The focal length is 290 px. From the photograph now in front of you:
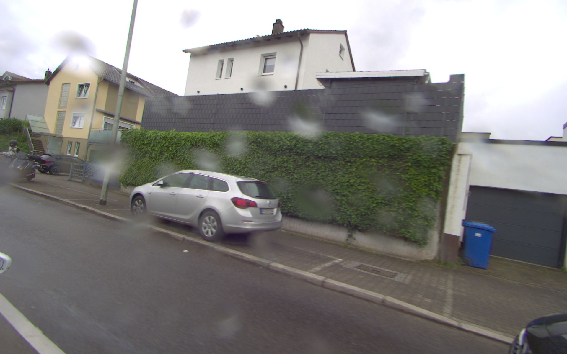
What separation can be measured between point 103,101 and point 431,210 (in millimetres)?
29830

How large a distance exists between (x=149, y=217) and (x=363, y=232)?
19.4 feet

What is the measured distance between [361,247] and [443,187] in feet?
8.38

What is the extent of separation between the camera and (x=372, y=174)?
7.95 metres

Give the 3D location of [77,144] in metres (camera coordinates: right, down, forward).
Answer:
(-19.74, -3.71, 27.70)

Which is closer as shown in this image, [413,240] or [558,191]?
[413,240]

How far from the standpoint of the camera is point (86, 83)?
90.7ft

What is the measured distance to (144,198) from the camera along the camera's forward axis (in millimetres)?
7604

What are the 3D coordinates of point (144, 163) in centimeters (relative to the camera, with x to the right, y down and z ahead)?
(-635, -92, 1319)

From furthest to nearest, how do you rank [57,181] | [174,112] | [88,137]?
[88,137]
[57,181]
[174,112]

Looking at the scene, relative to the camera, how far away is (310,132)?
356 inches

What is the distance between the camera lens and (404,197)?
24.5ft

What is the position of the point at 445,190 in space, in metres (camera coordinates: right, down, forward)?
(4.04, 0.12, 7.33)

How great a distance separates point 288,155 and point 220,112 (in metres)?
4.31

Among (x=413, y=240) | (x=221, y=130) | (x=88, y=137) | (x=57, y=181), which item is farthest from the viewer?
(x=88, y=137)

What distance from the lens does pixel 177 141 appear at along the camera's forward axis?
12.1 metres

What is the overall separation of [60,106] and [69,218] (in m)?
29.9

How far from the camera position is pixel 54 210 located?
8.07 m

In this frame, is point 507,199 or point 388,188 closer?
point 388,188

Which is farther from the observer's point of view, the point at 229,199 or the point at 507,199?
the point at 507,199

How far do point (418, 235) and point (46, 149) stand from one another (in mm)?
37108

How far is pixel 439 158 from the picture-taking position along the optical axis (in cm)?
726

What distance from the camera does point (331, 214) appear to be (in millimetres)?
8450
